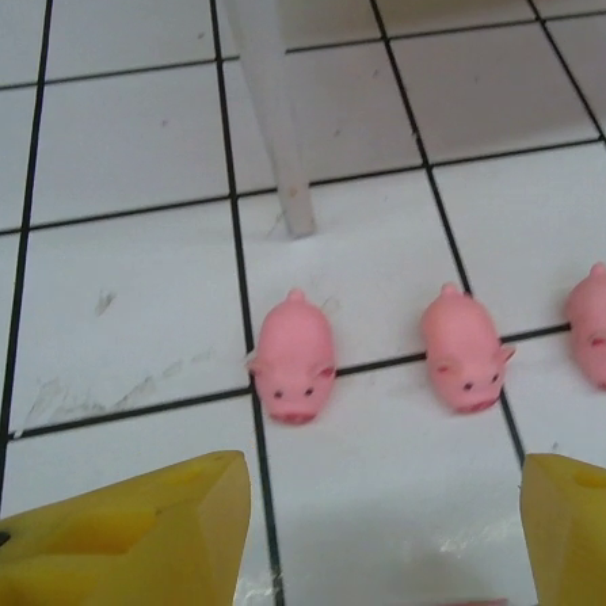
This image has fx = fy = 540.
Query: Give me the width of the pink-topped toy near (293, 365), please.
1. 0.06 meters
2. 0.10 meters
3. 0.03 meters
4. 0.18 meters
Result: 3.
